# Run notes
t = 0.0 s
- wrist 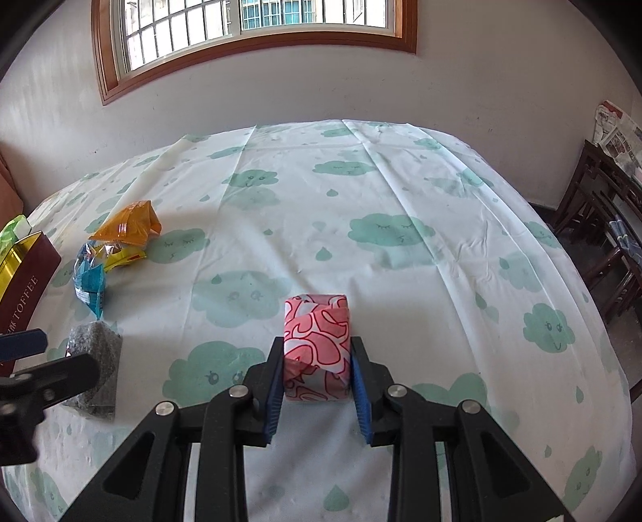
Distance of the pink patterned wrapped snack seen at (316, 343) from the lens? 10.2 cm
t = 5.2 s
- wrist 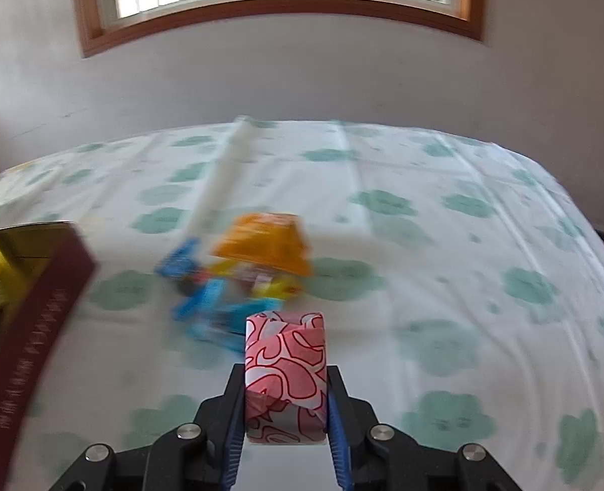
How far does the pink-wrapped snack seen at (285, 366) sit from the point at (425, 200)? 27.2 cm
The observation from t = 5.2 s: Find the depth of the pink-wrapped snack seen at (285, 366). 10.0 cm
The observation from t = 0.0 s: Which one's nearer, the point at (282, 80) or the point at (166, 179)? The point at (166, 179)
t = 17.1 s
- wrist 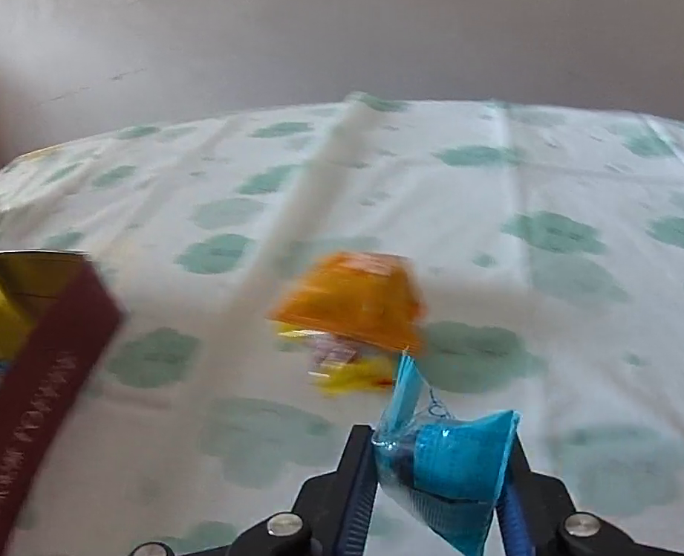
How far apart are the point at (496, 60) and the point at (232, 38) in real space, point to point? 67.4 cm
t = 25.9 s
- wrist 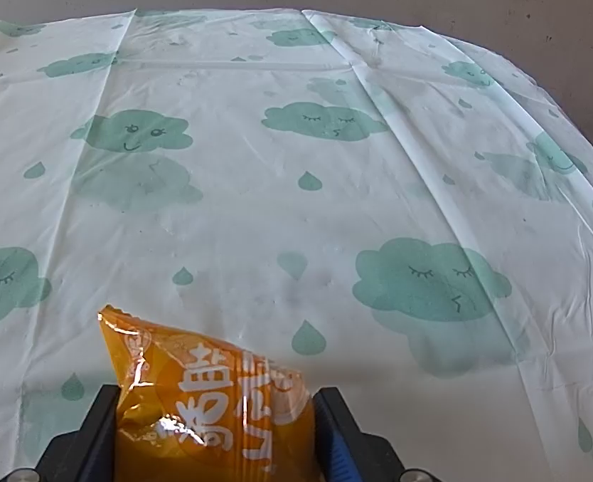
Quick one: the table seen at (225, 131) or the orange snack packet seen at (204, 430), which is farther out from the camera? The table
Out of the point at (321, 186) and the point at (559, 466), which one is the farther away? The point at (321, 186)
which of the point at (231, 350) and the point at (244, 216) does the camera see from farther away The point at (244, 216)
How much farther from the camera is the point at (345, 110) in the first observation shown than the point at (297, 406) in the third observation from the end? 85.7 cm
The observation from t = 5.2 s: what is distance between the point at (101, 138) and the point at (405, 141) 132.5 cm
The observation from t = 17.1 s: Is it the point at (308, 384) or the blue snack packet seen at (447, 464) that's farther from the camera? The point at (308, 384)
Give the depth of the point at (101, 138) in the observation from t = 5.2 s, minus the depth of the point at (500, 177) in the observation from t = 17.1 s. 81.2 cm
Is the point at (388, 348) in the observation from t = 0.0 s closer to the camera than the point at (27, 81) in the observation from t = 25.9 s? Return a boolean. True
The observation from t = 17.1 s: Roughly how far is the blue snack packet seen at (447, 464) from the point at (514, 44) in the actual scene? 110.1 cm
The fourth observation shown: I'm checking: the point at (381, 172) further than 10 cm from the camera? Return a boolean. True
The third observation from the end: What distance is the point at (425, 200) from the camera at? 31.5 cm
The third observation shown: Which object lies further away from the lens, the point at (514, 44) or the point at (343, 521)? The point at (514, 44)
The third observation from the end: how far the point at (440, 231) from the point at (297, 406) 23.9 cm
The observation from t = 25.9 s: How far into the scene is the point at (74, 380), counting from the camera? 11.8 cm
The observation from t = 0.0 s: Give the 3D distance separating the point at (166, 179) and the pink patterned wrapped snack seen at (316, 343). 32.7 cm
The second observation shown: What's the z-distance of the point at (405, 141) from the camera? 44.1 cm
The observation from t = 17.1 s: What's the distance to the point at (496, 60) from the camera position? 97.2 cm
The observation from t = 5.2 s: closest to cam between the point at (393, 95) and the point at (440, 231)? The point at (440, 231)
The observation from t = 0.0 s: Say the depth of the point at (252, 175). 27.2 cm
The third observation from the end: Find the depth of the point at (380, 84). 98.5 cm
